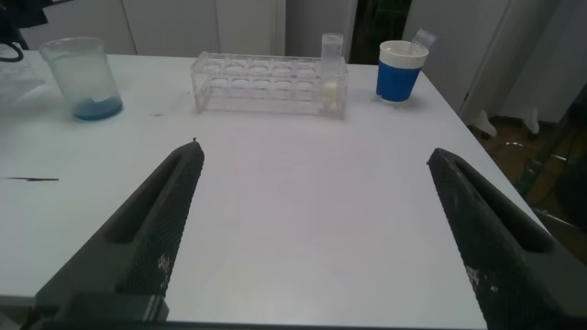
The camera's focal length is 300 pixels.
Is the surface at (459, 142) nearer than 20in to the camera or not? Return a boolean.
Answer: True
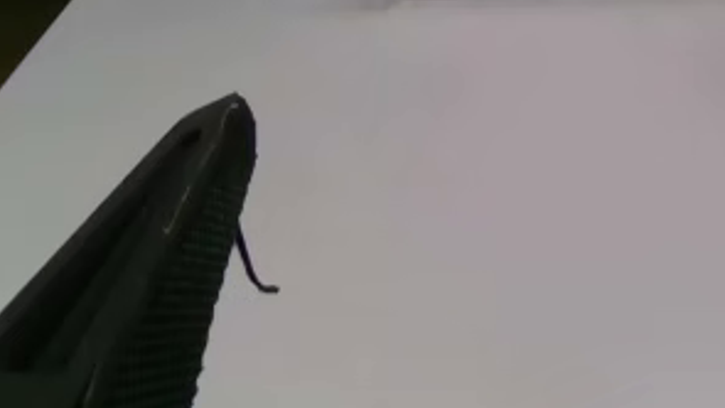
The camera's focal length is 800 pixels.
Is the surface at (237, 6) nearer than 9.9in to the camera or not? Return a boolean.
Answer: False
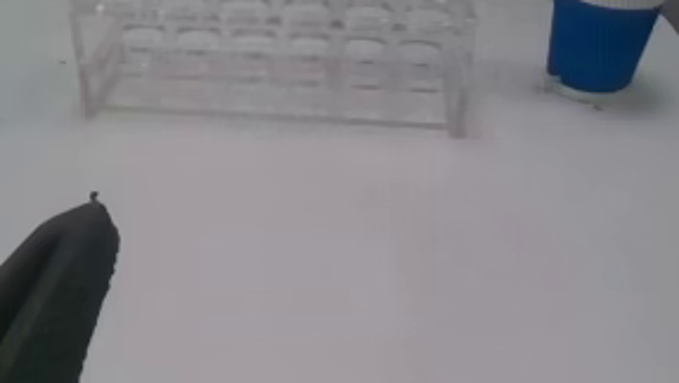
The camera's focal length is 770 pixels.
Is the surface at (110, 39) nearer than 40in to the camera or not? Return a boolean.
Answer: True
